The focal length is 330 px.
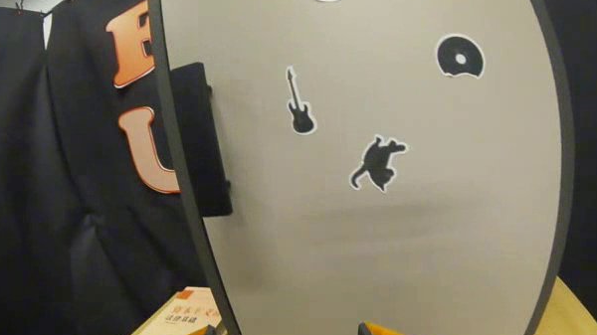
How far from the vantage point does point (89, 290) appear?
0.878m

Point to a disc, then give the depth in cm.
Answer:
(461, 57), 23.1 cm

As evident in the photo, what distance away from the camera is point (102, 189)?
981mm

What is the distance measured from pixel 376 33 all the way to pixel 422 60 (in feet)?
0.144

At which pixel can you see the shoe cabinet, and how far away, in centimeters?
(366, 222), 27.1 centimeters

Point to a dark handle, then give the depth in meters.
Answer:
(201,138), 0.262 meters

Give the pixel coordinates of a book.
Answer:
(177, 316)

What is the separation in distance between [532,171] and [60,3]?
5.118ft

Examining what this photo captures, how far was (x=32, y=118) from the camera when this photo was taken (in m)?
0.840

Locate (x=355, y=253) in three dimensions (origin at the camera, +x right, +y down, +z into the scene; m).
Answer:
(0.052, 0.088, 0.278)

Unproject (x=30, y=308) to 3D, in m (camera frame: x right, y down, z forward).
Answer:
(-0.881, 0.505, 0.691)

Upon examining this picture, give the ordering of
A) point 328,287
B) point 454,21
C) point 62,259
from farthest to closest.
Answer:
1. point 62,259
2. point 328,287
3. point 454,21

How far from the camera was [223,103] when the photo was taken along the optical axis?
0.267 metres

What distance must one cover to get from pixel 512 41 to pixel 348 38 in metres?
0.149

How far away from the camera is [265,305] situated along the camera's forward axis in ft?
0.991

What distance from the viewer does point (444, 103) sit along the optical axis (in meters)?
0.243

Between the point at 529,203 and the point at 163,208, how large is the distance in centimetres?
96.7

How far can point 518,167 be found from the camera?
241 millimetres

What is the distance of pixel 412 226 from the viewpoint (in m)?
0.265

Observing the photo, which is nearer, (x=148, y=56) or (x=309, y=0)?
(x=309, y=0)

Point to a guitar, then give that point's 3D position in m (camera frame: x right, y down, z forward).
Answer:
(296, 107), at (-0.002, -0.056, 0.261)

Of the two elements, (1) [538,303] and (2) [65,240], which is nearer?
(1) [538,303]
